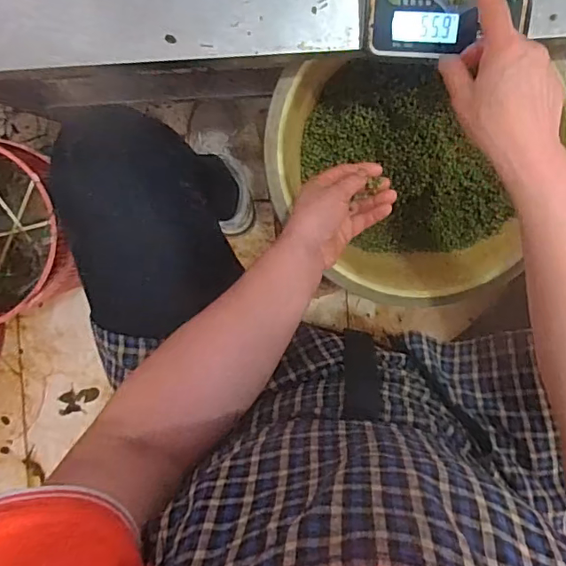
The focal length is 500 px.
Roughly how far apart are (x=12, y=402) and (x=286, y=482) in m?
0.888

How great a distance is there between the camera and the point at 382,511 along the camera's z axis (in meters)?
0.241

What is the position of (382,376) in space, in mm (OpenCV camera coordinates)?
(97, 86, 479)

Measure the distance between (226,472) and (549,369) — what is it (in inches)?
9.31

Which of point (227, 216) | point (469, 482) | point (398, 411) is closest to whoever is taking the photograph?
point (469, 482)

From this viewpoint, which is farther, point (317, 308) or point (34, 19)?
point (317, 308)

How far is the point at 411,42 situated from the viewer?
434 millimetres

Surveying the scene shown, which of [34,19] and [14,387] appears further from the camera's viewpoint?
[14,387]

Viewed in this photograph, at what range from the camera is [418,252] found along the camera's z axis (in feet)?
2.283

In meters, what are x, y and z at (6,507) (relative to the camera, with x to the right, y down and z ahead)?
(-0.142, 0.115, 0.293)

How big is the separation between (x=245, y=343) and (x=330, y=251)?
12.1 centimetres

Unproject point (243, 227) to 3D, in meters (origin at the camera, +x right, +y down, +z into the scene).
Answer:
(-0.066, -0.103, 0.899)

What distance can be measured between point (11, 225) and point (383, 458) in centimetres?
76.6

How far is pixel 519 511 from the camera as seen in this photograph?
27.4cm

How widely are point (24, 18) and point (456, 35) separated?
41.2cm

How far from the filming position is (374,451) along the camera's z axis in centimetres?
30.4

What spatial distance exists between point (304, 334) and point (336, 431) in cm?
17.9

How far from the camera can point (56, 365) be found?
1041mm

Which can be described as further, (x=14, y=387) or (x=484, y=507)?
(x=14, y=387)

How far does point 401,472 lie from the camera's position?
27.6cm

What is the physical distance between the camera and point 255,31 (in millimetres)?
459

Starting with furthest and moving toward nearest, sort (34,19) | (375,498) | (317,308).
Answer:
(317,308)
(34,19)
(375,498)

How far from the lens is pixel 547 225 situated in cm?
32.6
